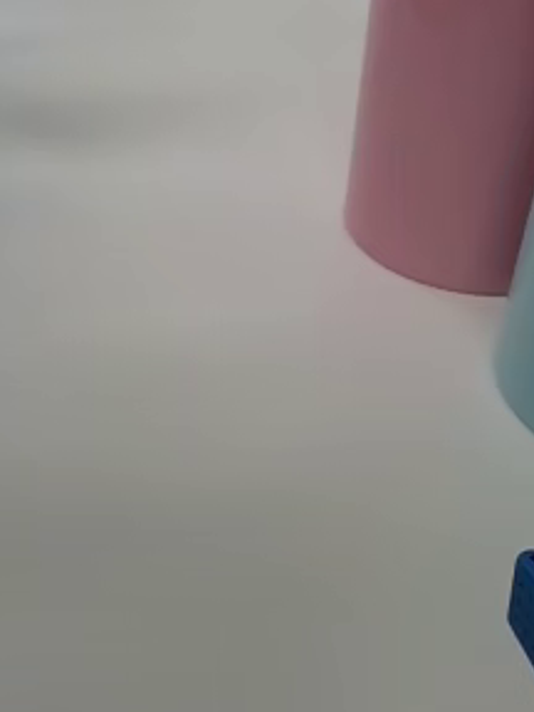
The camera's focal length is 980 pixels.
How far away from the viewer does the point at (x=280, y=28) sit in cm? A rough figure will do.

90 cm.

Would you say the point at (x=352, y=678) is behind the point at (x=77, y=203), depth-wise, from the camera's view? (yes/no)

No.

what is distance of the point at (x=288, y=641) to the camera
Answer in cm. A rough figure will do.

38 cm.

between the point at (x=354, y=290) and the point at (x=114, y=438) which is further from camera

The point at (x=354, y=290).

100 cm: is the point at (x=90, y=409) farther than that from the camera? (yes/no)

No.

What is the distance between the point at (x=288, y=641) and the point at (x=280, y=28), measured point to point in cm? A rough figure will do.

66 cm.

